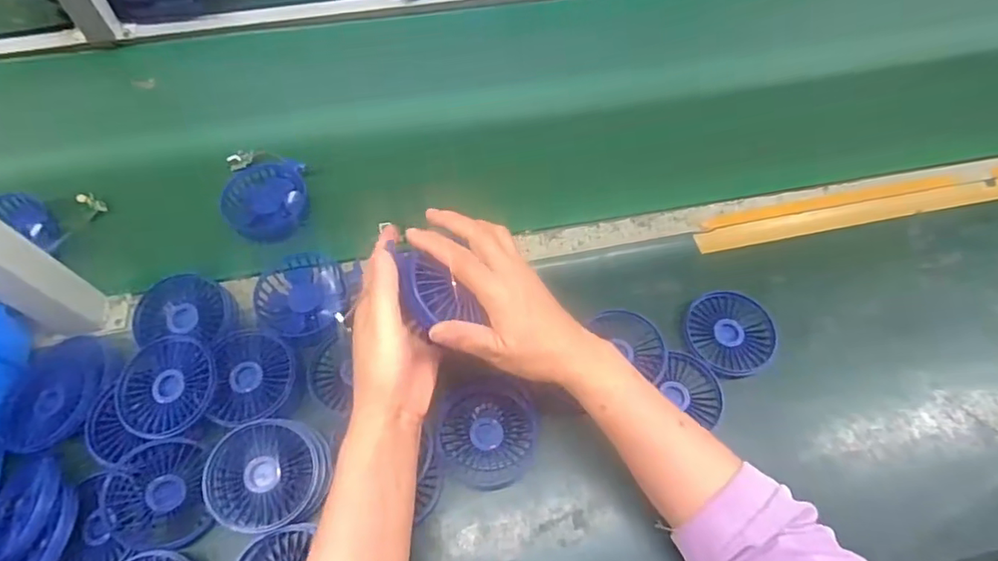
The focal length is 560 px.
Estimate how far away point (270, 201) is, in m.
0.60
